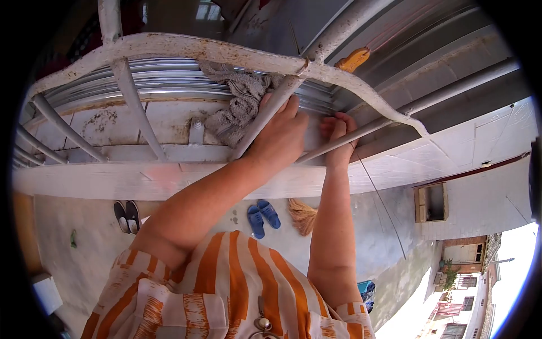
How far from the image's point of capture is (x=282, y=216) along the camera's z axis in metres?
1.42

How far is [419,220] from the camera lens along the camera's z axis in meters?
2.66

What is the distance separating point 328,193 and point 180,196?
0.25 meters

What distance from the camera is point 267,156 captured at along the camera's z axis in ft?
0.82

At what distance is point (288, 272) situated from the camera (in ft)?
0.88

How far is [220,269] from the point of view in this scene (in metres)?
0.18

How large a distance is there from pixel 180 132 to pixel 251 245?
0.922 feet

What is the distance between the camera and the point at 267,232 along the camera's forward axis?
1.36 metres

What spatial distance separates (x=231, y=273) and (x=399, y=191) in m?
2.94

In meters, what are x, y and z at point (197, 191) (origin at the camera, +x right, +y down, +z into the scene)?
(-0.116, 0.015, 0.227)

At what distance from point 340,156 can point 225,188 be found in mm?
208

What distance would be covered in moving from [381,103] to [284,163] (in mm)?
170

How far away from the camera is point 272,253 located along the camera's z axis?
13.80 inches

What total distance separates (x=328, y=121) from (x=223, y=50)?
10.18 inches

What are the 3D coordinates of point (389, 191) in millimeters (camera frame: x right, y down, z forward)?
(1578, 150, 2129)

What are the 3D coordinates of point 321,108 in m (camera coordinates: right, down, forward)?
(0.096, -0.165, 0.363)

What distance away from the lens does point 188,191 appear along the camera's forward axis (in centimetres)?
22.6

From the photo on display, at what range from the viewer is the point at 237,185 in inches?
9.29
